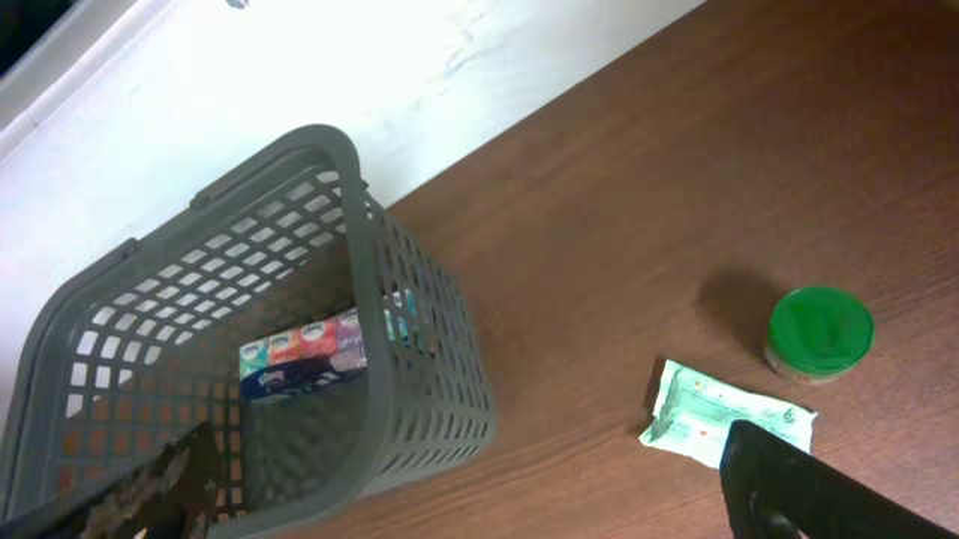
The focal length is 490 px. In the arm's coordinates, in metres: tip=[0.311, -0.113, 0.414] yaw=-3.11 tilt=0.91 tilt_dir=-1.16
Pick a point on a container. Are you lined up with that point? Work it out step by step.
Container: pixel (820, 324)
Spot straight below the gripper: (671, 463)
Gap right in the image ≈ 0.127 m
Gap up in the image ≈ 0.098 m
Image right, in the arm's axes = (cos(yaw), sin(yaw)) = (cos(-3.11), sin(-3.11)) = (-1.000, -0.032)
Image up, in the arm's axes = (-sin(yaw), cos(yaw)) = (0.032, -1.000)
Move = gap right × image right + gap up × image up = 0.127 × (-1.000, -0.032) + 0.098 × (0.032, -1.000) = (-0.124, -0.102) m
Goal = tip + move = (0.311, -0.113) + (-0.124, -0.102) = (0.187, -0.215) m
Length of the move = √((-0.124)² + (-0.102)²) = 0.161 m
Lined up (within 0.02 m)? 0.161 ≥ 0.02, so no
